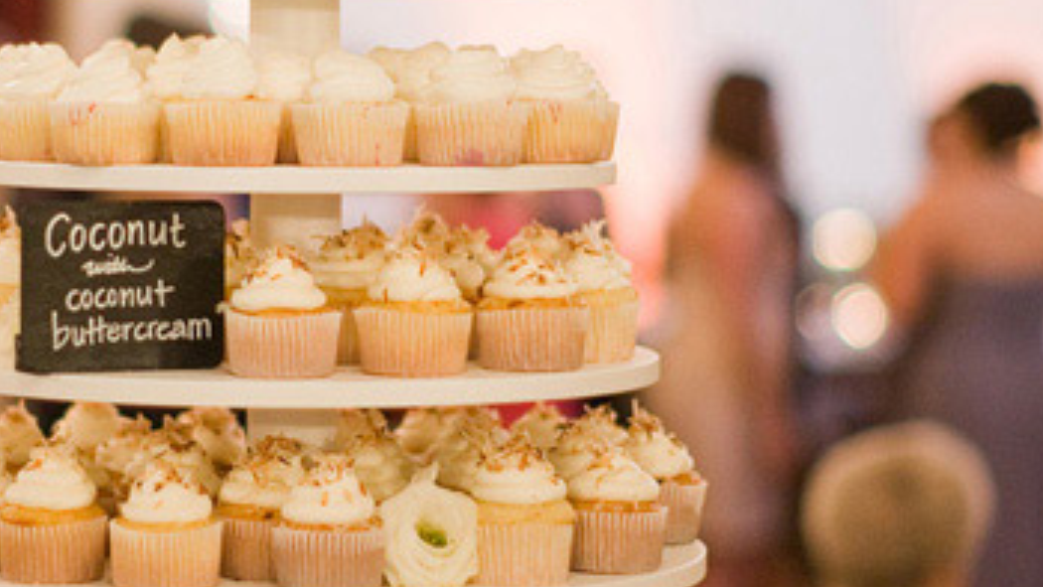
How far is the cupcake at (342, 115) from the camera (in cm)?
290.4
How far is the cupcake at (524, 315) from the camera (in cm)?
296.3
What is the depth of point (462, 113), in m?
2.979
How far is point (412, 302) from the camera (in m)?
2.904
